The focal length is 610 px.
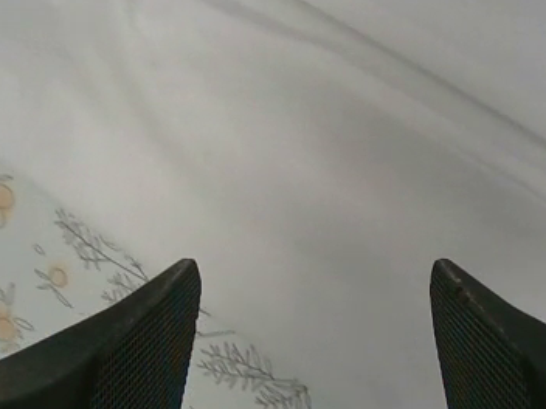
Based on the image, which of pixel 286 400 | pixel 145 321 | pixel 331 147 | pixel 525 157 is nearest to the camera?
pixel 145 321

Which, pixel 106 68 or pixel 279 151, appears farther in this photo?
pixel 106 68

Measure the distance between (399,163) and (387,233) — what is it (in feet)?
0.081

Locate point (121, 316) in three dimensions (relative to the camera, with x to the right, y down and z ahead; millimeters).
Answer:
(-26, 19, 107)

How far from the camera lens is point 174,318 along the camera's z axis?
0.126 metres

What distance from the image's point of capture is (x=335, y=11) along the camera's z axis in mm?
205

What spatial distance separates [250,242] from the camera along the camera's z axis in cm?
23.0

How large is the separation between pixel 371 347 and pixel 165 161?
0.104 meters

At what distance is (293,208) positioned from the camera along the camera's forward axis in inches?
8.71

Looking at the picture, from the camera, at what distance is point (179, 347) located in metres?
0.131

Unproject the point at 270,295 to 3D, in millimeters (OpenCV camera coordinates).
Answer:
(-1, 34, 230)

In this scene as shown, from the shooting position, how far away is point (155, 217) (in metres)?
0.243

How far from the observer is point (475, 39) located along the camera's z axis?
0.622 feet

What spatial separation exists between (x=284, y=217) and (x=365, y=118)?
4.7cm

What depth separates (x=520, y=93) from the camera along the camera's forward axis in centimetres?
18.7

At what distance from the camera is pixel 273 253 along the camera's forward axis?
0.744ft

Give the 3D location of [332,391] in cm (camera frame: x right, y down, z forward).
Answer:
(2.2, 7.0, 22.7)

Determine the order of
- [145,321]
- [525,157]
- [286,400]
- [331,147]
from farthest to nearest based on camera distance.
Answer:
[286,400]
[331,147]
[525,157]
[145,321]

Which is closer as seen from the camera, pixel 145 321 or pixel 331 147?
pixel 145 321

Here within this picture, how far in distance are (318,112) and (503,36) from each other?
66 mm

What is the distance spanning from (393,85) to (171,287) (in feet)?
0.371

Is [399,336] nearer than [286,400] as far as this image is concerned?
Yes

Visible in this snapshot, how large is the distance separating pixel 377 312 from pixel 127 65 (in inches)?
5.21
